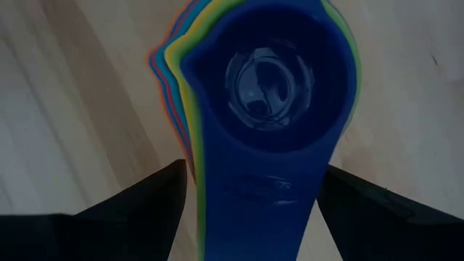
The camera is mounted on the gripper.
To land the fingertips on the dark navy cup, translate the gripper 0.5 centimeters to the right, 4.7 centimeters up and 0.2 centimeters forward.
